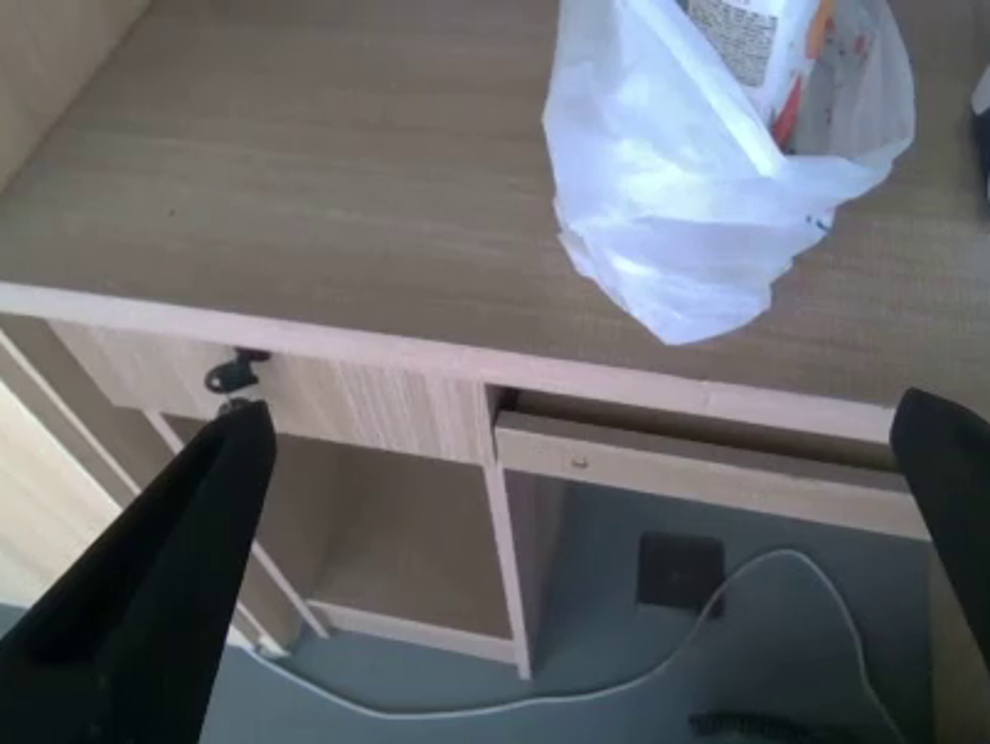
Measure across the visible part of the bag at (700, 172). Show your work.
Actual span ≈ 15.3 cm
Edges: (552, 172), (887, 172)
Apparent span = 887 - 552 = 335 px
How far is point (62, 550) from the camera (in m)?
0.823
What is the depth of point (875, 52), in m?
0.440
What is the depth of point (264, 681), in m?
1.054
